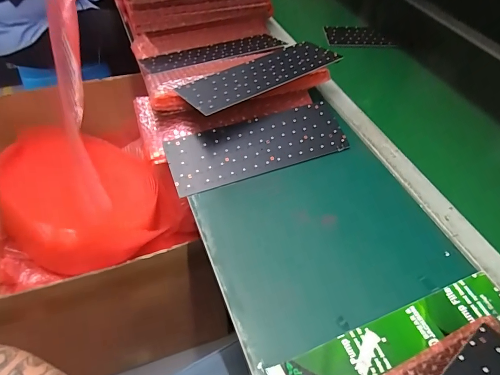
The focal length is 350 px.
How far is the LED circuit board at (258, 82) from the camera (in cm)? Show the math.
Edge pixels: (190, 105), (330, 49)
True span ~ 24.3 cm
Span in the image = sqrt((330 - 190)**2 + (105 - 49)**2) = 151 px
Distance from the camera = focal length * true span / span in the image = 350 * 24.3 / 151 = 56.3 cm
